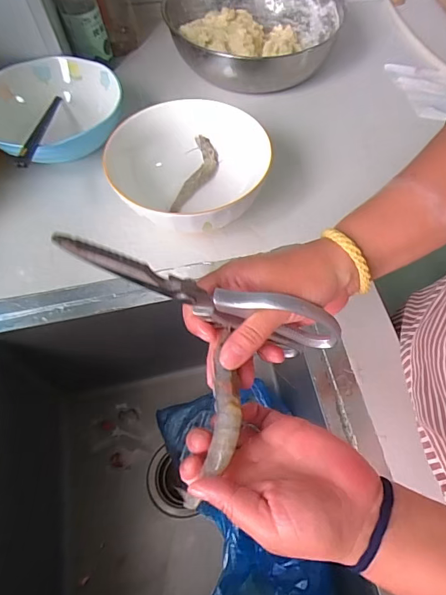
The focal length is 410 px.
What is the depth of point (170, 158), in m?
0.499
